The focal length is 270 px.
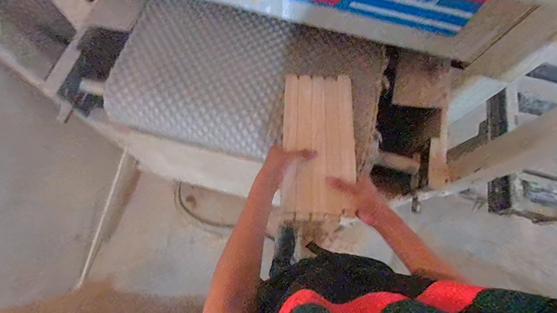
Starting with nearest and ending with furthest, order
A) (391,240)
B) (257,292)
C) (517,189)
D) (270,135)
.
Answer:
(257,292) → (391,240) → (270,135) → (517,189)

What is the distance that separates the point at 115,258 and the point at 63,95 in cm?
86.0

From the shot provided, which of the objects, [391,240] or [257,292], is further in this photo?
[391,240]

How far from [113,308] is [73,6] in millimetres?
1218

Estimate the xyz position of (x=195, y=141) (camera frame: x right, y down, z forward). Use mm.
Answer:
(-202, -37, 662)

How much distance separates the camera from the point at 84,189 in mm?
1103

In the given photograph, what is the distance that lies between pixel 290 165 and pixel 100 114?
567 mm

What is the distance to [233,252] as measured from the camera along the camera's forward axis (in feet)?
1.376

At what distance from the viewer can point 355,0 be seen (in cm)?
52.0

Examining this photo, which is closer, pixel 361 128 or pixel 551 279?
pixel 361 128

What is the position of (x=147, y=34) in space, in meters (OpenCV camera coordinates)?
(-0.321, -0.298, 0.667)

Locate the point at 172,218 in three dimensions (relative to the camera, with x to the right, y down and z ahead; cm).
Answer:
(-54.1, 32.0, 139.0)

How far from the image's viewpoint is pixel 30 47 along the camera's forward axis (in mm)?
590

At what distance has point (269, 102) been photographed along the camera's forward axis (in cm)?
62.5

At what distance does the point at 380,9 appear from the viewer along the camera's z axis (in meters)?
0.523

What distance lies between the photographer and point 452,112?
999mm

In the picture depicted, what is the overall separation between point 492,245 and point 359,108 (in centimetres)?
147.7

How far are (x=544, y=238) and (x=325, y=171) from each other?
5.633 feet

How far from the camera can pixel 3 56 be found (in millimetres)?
567

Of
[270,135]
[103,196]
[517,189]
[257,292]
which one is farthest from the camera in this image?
[103,196]

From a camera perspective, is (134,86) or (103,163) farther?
(103,163)

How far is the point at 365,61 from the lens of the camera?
647 mm

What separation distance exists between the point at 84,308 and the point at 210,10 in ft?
4.254
